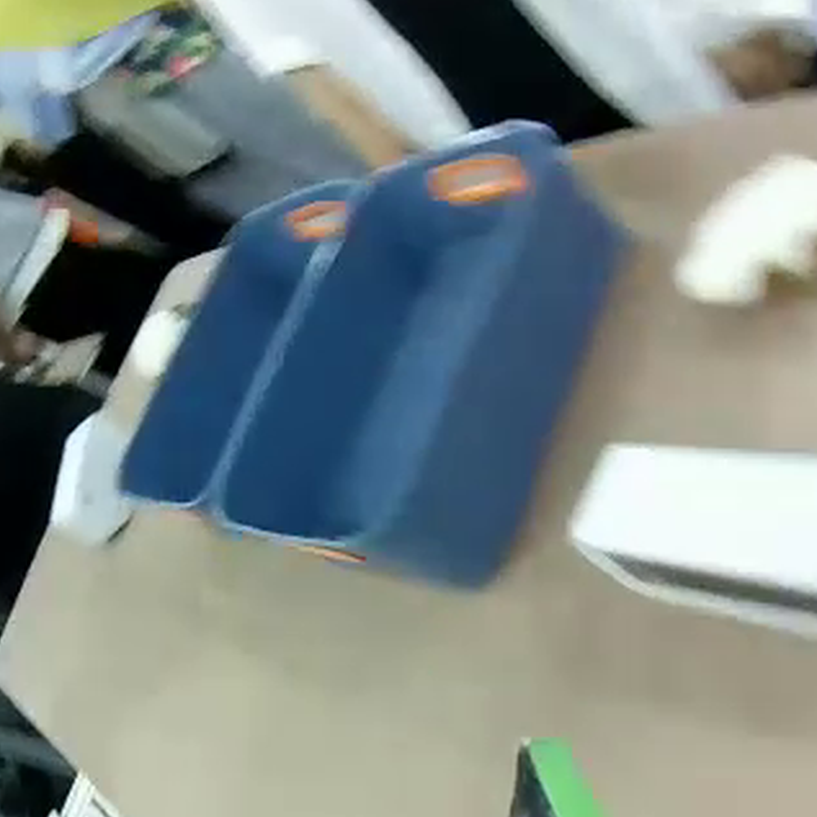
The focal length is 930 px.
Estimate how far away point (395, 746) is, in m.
0.534
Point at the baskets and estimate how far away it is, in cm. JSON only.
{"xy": [390, 374], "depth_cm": 68.2}
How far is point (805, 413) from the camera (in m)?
0.405
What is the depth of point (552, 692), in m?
0.462
